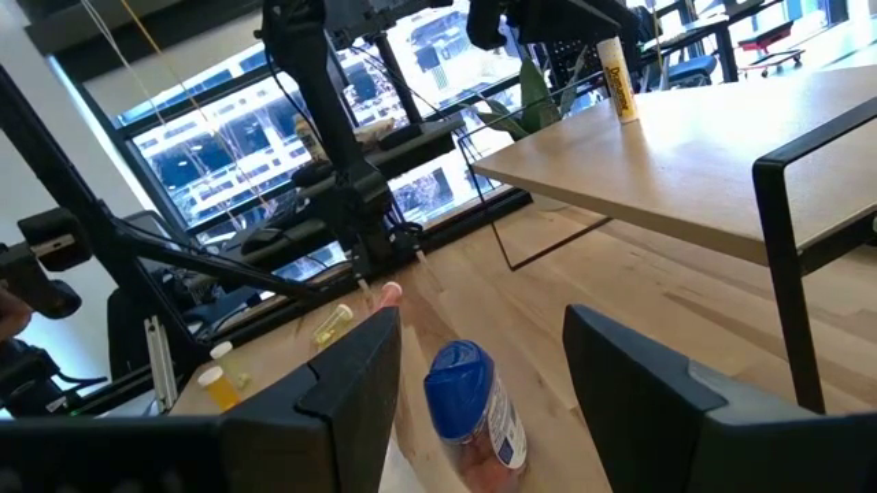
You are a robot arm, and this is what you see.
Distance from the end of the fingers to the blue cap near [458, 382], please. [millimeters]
Straight-line range from the fingertips to the blue cap near [458, 382]: 165 millimeters.
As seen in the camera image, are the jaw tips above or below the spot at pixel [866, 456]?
The jaw tips appear above the spot at pixel [866, 456] in the camera image.
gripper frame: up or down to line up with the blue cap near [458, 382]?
To aim directly at the blue cap near [458, 382], the end effector must shift, in its own frame, down.
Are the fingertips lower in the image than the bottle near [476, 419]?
No.
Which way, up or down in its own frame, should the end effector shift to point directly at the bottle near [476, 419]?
In the gripper's frame, the vertical direction toward the bottle near [476, 419] is down.
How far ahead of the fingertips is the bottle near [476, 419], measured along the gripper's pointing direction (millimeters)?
Moving straight along its axis, the tool tip reaches the level of the bottle near [476, 419] after 109 millimeters.
